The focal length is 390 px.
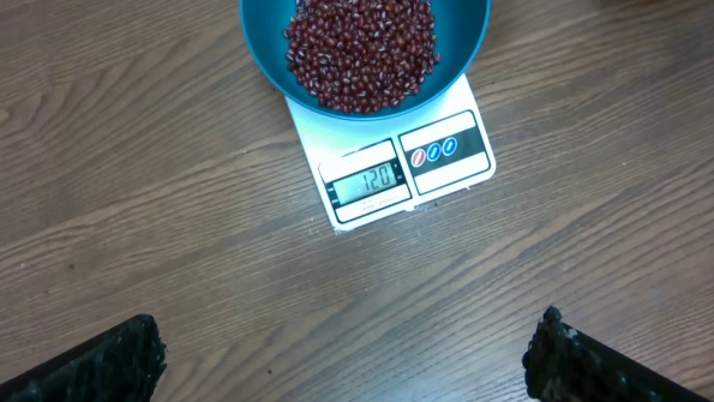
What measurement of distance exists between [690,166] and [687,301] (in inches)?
4.82

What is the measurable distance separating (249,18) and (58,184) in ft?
0.825

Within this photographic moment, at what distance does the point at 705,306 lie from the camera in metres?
0.349

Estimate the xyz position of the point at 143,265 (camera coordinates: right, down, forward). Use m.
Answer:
(-0.197, 0.060, 0.355)

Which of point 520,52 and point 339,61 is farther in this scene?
point 520,52

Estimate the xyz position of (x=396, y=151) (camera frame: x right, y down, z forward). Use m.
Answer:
(0.034, -0.042, 0.337)

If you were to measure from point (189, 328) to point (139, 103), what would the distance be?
0.701 feet

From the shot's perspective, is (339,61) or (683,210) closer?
(339,61)

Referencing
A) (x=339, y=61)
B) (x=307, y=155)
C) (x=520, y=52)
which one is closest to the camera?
(x=339, y=61)

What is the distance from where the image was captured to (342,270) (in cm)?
35.3

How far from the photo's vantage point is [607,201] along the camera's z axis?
35.3cm

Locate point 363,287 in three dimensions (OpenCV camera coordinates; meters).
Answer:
(0.005, 0.078, 0.353)

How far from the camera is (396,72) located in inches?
12.02

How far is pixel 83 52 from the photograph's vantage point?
36.4 centimetres

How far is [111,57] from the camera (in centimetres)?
36.3

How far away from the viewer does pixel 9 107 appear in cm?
36.2

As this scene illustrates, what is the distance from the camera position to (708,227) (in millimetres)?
351

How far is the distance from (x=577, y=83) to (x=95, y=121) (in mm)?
450

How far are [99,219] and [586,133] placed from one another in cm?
45.6

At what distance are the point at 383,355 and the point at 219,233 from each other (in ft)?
0.610

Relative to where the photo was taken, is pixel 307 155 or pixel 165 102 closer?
pixel 307 155

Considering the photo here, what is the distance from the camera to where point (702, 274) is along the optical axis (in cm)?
35.0

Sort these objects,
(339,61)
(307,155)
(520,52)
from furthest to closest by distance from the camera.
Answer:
(520,52) > (307,155) > (339,61)
